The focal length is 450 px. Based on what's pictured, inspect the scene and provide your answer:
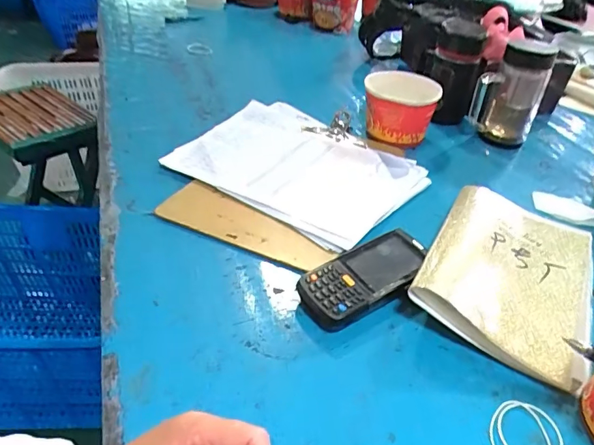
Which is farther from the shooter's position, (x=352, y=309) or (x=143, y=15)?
(x=143, y=15)

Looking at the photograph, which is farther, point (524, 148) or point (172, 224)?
point (524, 148)

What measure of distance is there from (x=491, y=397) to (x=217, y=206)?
36.3 centimetres

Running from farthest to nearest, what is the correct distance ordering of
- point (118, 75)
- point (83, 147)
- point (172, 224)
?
point (83, 147) → point (118, 75) → point (172, 224)

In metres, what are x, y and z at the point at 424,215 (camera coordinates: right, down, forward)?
(0.163, -0.008, 0.560)

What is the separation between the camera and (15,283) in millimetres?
1288

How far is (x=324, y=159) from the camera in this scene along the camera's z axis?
0.63m

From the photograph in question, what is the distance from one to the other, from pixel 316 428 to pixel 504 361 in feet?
0.59

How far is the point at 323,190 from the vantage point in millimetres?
609

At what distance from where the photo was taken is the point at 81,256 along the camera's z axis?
1279 millimetres

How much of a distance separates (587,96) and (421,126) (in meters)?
0.48

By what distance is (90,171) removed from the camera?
1.24 metres

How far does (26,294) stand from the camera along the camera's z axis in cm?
130.1

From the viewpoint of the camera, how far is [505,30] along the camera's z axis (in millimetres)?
716

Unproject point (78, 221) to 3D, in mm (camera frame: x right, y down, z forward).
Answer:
(-562, 1, 1223)

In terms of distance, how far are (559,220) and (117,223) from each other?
0.54 metres

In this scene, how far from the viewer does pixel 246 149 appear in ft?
2.34

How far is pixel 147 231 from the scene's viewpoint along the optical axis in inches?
21.01

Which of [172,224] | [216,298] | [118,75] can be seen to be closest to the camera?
[216,298]

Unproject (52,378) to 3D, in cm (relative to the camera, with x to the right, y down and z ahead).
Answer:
(-50.3, 32.6, 96.8)

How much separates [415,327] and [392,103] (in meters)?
0.35

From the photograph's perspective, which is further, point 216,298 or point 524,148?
point 524,148

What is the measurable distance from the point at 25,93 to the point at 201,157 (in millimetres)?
968
